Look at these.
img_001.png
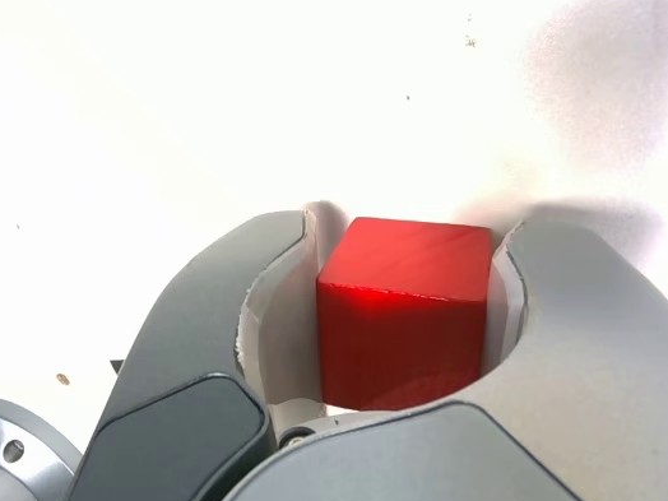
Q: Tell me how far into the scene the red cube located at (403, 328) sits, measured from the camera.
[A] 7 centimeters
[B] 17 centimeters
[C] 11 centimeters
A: [C] 11 centimeters
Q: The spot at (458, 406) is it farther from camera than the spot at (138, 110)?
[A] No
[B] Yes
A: [A] No
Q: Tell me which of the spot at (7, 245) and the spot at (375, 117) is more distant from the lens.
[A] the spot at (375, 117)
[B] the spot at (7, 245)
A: [B] the spot at (7, 245)
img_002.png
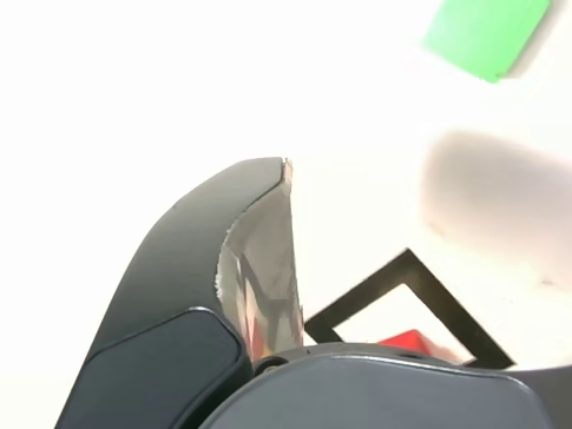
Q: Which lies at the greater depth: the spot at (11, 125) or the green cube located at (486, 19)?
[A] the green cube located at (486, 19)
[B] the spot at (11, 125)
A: [B] the spot at (11, 125)
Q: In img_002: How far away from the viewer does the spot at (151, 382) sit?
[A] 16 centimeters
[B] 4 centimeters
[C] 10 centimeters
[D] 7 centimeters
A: [D] 7 centimeters
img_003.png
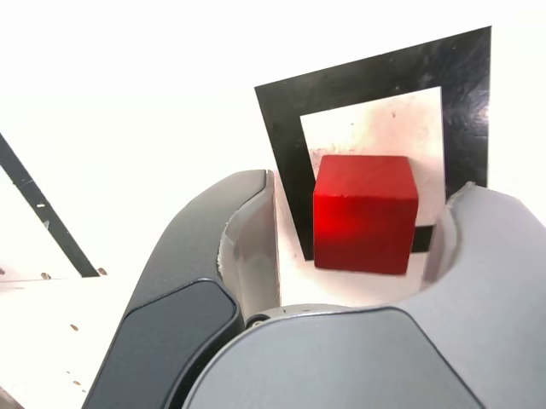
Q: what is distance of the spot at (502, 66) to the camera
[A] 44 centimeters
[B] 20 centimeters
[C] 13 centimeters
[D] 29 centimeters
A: [C] 13 centimeters
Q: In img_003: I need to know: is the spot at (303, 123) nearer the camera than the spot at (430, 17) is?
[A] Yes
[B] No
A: [B] No
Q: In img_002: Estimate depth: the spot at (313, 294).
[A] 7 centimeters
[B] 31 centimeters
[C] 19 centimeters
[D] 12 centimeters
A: [B] 31 centimeters
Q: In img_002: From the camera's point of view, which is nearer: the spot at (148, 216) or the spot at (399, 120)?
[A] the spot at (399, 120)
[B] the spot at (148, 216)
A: [A] the spot at (399, 120)
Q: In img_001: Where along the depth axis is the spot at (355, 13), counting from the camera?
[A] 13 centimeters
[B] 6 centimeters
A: [A] 13 centimeters
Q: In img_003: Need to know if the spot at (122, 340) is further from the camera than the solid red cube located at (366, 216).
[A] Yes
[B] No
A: [B] No
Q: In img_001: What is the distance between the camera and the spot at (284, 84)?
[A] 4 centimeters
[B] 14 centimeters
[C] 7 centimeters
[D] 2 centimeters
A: [B] 14 centimeters
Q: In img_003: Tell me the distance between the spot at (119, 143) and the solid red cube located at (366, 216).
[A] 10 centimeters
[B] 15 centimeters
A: [B] 15 centimeters
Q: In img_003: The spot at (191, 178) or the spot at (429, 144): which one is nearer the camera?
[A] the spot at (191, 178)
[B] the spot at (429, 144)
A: [B] the spot at (429, 144)
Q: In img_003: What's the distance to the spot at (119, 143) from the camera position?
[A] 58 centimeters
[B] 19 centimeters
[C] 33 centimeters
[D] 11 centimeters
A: [B] 19 centimeters
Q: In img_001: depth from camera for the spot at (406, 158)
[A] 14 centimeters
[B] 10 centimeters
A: [A] 14 centimeters
